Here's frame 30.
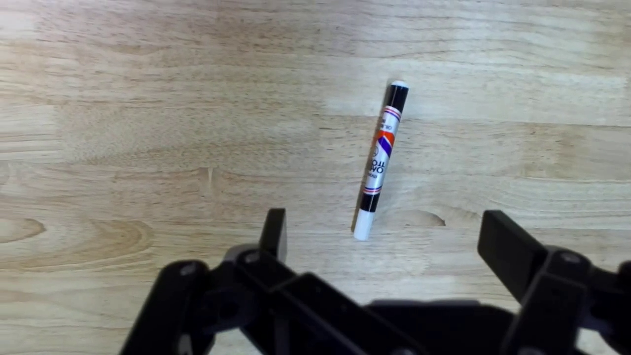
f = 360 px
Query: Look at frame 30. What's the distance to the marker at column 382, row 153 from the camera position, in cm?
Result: 32.0
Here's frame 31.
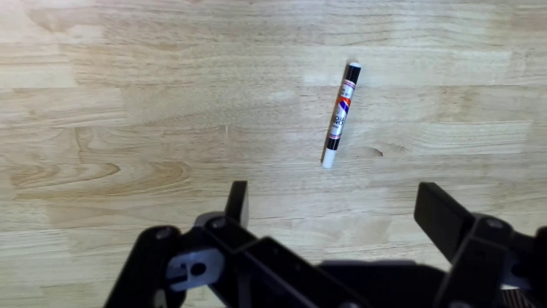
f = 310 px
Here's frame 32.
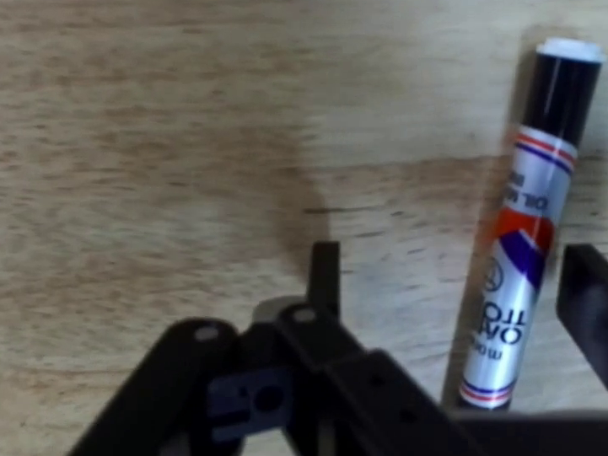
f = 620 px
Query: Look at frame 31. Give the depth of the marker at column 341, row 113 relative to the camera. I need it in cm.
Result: 41.5
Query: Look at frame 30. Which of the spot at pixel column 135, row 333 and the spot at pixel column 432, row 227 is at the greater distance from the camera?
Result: spot at pixel column 432, row 227
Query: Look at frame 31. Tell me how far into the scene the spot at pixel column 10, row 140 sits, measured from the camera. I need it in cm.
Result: 40.8
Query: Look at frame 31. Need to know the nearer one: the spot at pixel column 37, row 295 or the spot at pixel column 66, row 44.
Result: spot at pixel column 66, row 44
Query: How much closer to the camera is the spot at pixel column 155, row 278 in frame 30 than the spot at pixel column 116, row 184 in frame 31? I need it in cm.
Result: 9.6
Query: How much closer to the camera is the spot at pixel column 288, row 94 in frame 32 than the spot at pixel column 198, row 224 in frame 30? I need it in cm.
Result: 17.8
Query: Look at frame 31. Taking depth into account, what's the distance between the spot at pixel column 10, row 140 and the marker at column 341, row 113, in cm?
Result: 43.3
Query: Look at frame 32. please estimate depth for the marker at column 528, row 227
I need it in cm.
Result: 15.7
